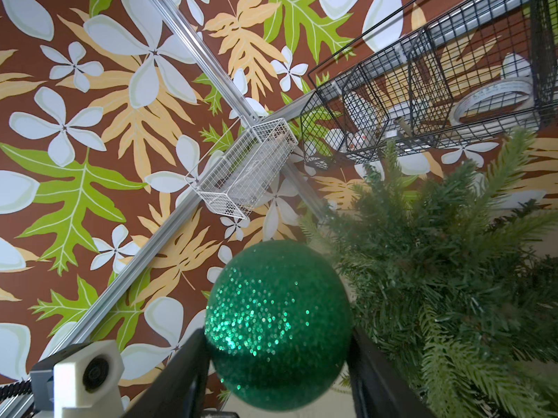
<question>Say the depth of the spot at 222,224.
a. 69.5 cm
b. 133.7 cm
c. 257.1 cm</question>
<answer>a</answer>
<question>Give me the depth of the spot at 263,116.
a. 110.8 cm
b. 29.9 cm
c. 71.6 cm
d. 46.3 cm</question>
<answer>c</answer>
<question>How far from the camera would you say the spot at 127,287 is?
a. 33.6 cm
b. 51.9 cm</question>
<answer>b</answer>
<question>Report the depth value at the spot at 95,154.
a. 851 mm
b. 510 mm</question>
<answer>b</answer>
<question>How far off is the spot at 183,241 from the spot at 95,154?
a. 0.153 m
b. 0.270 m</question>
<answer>b</answer>
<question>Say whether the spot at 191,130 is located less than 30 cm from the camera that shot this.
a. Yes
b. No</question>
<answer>b</answer>
